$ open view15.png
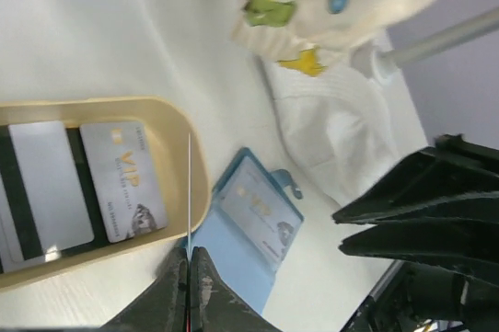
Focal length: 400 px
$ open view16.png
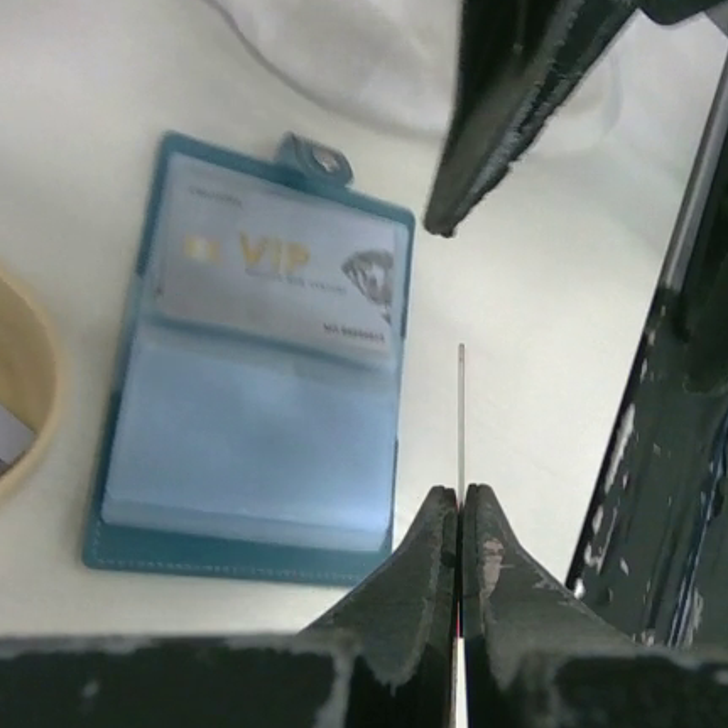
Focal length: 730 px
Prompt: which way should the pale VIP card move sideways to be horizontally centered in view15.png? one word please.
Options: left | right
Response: right

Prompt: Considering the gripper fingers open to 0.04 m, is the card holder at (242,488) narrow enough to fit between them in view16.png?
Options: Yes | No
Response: No

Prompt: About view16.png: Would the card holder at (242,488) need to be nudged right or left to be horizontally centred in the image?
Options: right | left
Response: right

